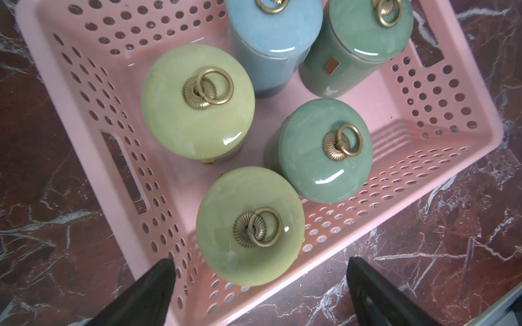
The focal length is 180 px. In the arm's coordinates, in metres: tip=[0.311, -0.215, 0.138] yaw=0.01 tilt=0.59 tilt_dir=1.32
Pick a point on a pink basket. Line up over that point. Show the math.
Pink basket: pixel (95, 51)
Spot straight below the gripper: (254, 247)
Offset right in the picture ~ -0.143 m
Offset up in the picture ~ 0.155 m
Picture right, in the arm's axes = (cos(yaw), sin(yaw)) = (cos(0.01), sin(0.01)) = (1.000, 0.010)
Picture up, in the arm's axes = (-sin(yaw), cos(yaw)) = (-0.010, 1.000)
Move = offset right * picture right + offset up * picture up = -0.143 * (1.000, 0.010) + 0.155 * (-0.010, 1.000) = (-0.145, 0.154) m
New position = tip + move = (0.311, -0.215) + (-0.145, 0.154) = (0.166, -0.061) m
Distance to move = sqrt((-0.145)**2 + 0.154**2) = 0.212 m
Already lined up (within 0.02 m)? 0.212 >= 0.02, so no
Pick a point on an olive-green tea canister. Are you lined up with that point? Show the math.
Olive-green tea canister: pixel (198, 100)
Spot straight below the gripper: (254, 247)
Offset right in the picture ~ -0.037 m
Offset up in the picture ~ 0.090 m
Picture right, in the arm's axes = (cos(yaw), sin(yaw)) = (cos(0.01), sin(0.01)) = (1.000, 0.010)
Picture up, in the arm's axes = (-sin(yaw), cos(yaw)) = (-0.010, 1.000)
Move = offset right * picture right + offset up * picture up = -0.037 * (1.000, 0.010) + 0.090 * (-0.010, 1.000) = (-0.038, 0.090) m
New position = tip + move = (0.311, -0.215) + (-0.038, 0.090) = (0.273, -0.125) m
Distance to move = sqrt((-0.038)**2 + 0.090**2) = 0.098 m
Lined up (within 0.02 m)? 0.098 >= 0.02, so no
